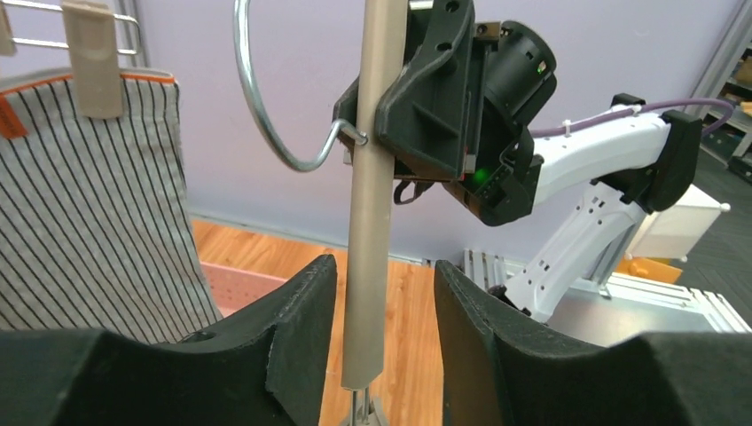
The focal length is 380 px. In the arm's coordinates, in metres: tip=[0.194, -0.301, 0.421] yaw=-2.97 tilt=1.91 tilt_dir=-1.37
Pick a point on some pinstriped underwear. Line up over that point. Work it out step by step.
Pinstriped underwear: pixel (100, 266)
Going straight down, the gripper lands at: (380, 264)
Gap right in the image ≈ -0.176 m
Gap up in the image ≈ 0.073 m
Image right, in the arm's axes = (cos(yaw), sin(yaw)) = (cos(-2.97), sin(-2.97)) = (-0.985, -0.171)
Image up, in the arm's axes = (-sin(yaw), cos(yaw)) = (0.171, -0.985)
Move = gap right × image right + gap up × image up = -0.176 × (-0.985, -0.171) + 0.073 × (0.171, -0.985) = (0.186, -0.042) m
Target = tip + move = (0.194, -0.301) + (0.186, -0.042) = (0.380, -0.343) m
Distance to move = √(0.186² + (-0.042)²) = 0.191 m
Lined up already (within 0.02 m)? 0.191 ≥ 0.02, so no
